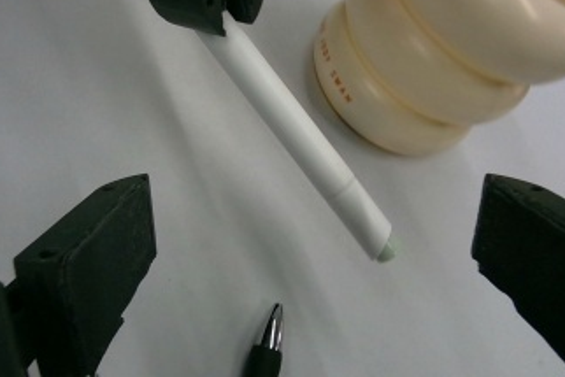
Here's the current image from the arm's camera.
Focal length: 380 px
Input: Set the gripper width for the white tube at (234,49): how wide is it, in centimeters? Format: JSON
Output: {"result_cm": 1.1}
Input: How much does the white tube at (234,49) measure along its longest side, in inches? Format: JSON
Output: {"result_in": 3.5}
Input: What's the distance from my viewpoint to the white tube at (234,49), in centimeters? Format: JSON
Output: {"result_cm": 11.8}
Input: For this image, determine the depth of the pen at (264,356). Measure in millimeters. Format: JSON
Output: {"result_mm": 128}
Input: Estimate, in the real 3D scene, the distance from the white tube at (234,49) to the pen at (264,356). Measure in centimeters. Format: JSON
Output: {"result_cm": 10.1}
